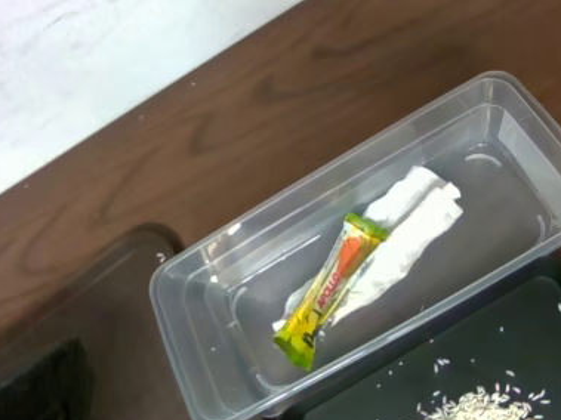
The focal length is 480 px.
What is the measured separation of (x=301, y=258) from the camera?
452mm

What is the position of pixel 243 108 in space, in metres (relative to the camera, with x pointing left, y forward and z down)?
(0.039, 0.530, -0.111)

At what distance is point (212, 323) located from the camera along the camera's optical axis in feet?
1.41

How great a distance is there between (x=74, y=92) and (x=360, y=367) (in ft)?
1.33

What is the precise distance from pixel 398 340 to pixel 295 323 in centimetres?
9.2

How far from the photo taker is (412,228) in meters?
0.40

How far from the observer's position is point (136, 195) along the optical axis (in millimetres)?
545

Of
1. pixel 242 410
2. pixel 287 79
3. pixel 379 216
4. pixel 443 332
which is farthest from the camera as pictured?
pixel 287 79

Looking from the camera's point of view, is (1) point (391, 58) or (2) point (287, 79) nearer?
(1) point (391, 58)

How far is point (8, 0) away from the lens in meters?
0.42

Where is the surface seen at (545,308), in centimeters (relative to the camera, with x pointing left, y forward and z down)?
(-21.5, 37.2, 8.0)

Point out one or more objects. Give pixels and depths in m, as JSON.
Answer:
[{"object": "green-and-orange wrapper", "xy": [330, 289], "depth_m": 0.404}, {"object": "crumpled napkin", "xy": [409, 229], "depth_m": 0.403}]

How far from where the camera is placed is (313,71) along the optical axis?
0.51 metres

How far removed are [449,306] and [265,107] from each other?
285 millimetres

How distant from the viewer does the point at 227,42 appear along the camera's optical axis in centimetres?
55.6

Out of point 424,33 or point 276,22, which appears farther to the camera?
point 276,22

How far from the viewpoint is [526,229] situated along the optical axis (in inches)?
15.28

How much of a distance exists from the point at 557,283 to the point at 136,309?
0.40 metres
